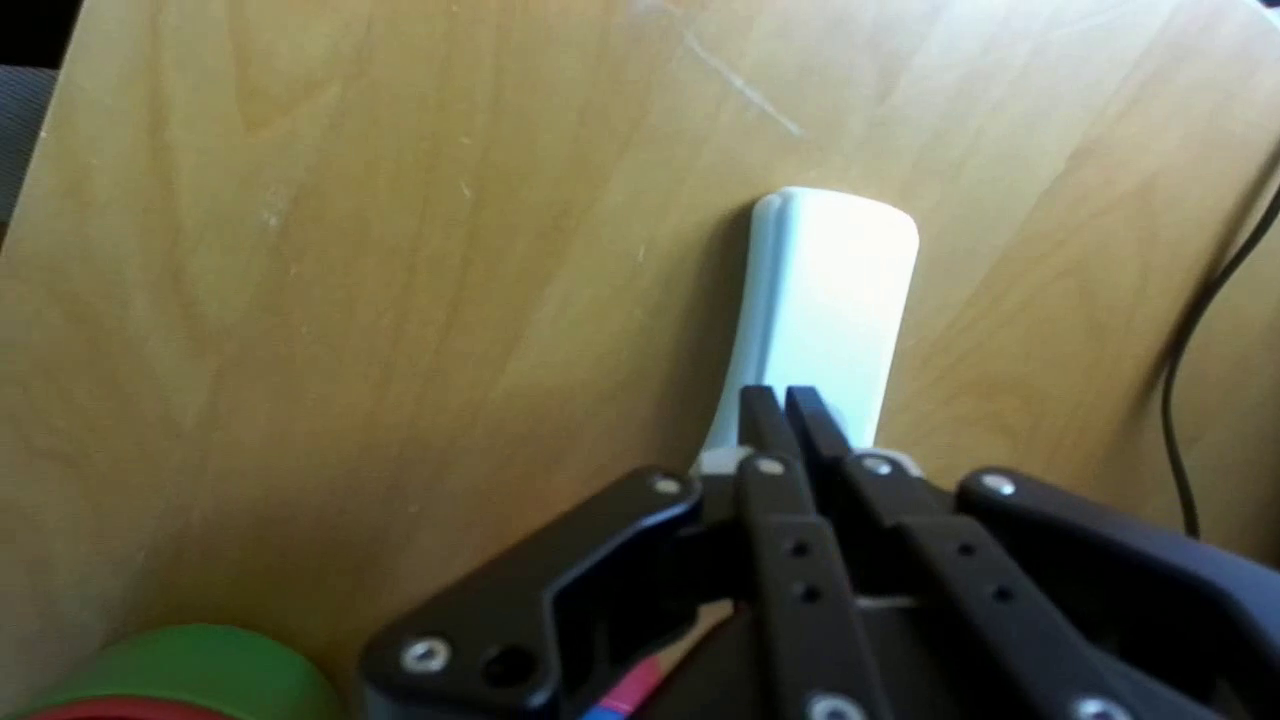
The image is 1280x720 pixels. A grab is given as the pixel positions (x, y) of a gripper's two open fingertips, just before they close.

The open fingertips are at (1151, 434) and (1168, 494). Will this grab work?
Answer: No

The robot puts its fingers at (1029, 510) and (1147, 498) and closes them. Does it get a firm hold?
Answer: No

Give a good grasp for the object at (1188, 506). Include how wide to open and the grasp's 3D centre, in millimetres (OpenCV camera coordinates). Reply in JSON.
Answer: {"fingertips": [[1126, 454], [1195, 441]], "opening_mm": 26, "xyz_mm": [186, 31, 264]}

